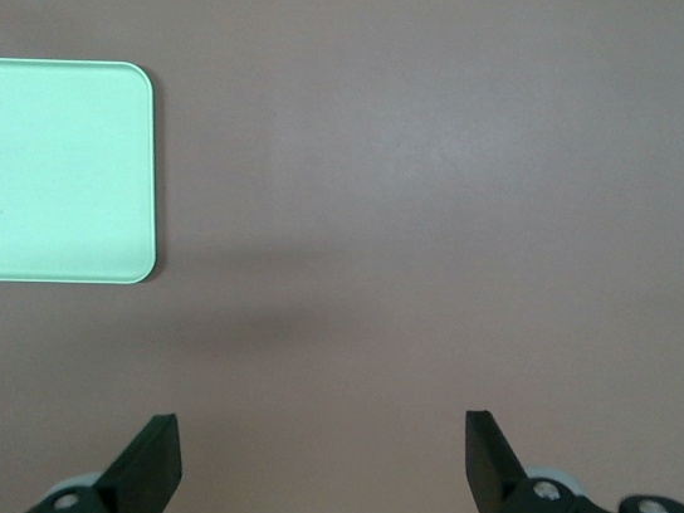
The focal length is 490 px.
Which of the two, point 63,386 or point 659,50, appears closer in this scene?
point 659,50

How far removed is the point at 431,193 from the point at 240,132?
244 mm

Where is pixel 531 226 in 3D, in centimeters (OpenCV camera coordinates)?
(23.6, -3.7, 59.9)

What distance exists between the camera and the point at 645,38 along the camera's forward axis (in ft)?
1.852

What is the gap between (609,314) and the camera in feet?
2.012

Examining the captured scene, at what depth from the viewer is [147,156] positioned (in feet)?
1.937

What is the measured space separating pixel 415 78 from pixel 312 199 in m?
0.191

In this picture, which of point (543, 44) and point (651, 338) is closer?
point (543, 44)

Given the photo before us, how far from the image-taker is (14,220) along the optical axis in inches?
23.65

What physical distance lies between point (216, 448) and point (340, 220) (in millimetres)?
339

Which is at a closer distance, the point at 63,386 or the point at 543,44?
the point at 543,44

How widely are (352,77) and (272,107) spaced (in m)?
0.103

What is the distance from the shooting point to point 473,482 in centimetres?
14.0

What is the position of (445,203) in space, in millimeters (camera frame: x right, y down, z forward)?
(128, -66, 597)

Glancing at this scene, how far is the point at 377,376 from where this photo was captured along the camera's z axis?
0.629m

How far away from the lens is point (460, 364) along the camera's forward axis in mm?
625

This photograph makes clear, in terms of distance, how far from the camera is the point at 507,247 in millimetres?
603

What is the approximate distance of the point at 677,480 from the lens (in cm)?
64.3

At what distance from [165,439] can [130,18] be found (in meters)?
0.581

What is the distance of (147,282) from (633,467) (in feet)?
2.229

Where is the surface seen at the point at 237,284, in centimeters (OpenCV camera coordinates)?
(-13.1, 3.5, 61.5)
